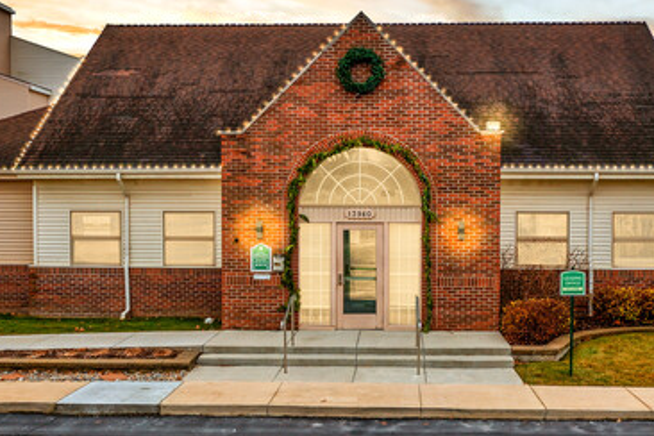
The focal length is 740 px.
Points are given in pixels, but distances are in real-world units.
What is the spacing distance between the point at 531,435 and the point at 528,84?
13.5m

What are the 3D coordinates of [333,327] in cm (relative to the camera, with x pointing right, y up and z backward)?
(15, -248, -1669)

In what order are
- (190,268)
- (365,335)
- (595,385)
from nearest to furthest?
(595,385), (365,335), (190,268)

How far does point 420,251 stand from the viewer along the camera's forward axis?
650 inches

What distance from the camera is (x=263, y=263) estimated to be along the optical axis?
16427 mm

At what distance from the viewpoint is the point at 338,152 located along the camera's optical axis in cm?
1658

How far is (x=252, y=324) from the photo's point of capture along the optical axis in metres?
16.5

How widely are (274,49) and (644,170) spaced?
1194cm

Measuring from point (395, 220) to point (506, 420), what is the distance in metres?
6.43

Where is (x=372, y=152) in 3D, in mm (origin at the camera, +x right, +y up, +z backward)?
(1027, 1449, -16675)

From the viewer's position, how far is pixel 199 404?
1160cm

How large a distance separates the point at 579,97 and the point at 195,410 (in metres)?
14.6

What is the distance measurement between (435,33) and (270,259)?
1141 cm

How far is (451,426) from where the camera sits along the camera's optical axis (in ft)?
35.6

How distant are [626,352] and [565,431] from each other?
15.5 ft

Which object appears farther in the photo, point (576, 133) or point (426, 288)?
point (576, 133)

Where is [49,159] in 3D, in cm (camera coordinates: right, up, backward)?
(-716, 148, -1959)

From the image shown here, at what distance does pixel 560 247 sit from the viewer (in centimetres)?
1871

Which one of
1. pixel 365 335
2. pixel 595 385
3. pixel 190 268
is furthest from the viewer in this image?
pixel 190 268

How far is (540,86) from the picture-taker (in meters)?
21.5

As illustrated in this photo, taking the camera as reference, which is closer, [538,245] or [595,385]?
[595,385]

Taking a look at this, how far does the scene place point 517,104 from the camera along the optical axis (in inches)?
817

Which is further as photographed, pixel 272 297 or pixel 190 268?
pixel 190 268
